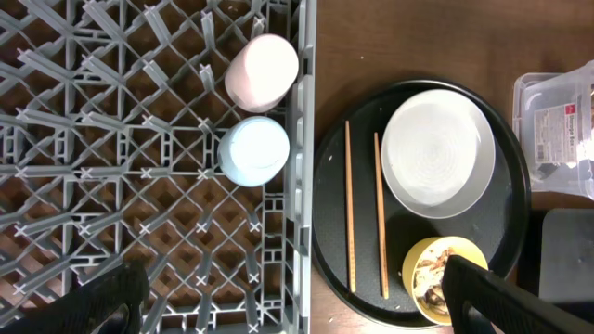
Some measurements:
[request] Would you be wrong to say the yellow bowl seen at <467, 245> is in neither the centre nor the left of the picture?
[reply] No
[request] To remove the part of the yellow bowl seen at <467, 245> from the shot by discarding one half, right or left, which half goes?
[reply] Right
